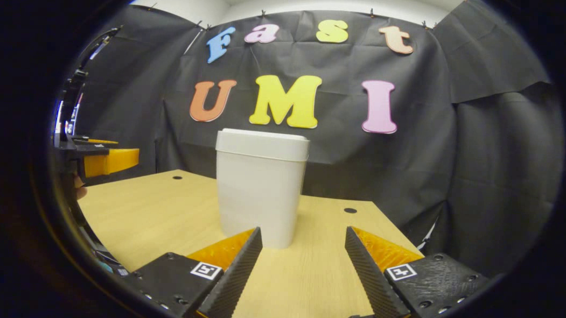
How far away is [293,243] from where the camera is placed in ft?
1.330

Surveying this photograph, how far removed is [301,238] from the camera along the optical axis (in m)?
0.431

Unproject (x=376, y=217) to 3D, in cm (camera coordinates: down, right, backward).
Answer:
(26.0, 34.6, -55.3)

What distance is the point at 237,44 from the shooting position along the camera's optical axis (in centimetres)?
87.8

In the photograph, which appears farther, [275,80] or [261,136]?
[275,80]

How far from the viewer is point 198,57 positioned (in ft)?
3.044

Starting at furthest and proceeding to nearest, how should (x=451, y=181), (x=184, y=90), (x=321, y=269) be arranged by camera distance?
1. (x=184, y=90)
2. (x=451, y=181)
3. (x=321, y=269)

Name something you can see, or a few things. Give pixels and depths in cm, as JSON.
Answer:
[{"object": "bin", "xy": [260, 188], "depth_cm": 34.8}]

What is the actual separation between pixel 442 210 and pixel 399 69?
0.891 meters

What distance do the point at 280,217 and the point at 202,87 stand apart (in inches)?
39.60

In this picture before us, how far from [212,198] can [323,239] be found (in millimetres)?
455

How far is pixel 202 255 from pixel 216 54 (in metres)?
1.274

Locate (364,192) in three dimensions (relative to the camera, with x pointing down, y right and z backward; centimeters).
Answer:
(18.5, 38.6, -74.5)

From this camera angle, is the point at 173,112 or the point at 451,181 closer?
the point at 451,181

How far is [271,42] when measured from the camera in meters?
0.832

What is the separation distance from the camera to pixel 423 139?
24.32 inches

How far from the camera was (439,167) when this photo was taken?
23.10 inches

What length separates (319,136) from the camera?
2.558 ft
